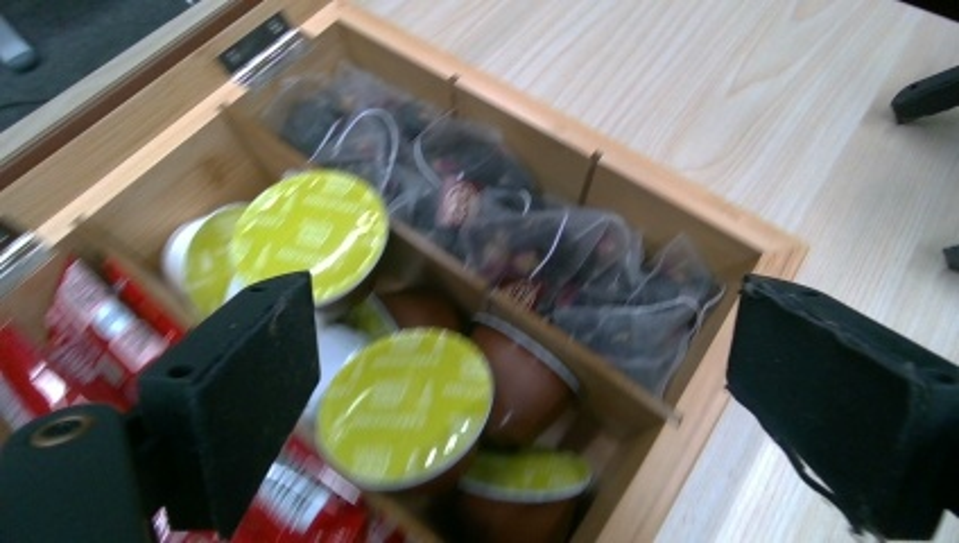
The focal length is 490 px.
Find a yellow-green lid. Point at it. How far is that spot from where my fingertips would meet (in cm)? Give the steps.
Where the fingertips would meet: pixel (521, 304), depth ~ 11.4 cm
Yellow-green lid: pixel (403, 406), depth ~ 14.5 cm
Ahead = object depth - fingertip depth = 14.5 - 11.4 = 3.1 cm
Right of the fingertips ~ -3.2 cm
Down from the fingertips ~ 3.2 cm
Total distance = sqrt(ahead**2 + right**2 + down**2) = sqrt(3.1**2 + (-3.2)**2 + 3.2**2) = 5.5 cm
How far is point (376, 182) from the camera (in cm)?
20.7
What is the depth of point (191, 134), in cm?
20.2
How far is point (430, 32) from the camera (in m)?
0.332
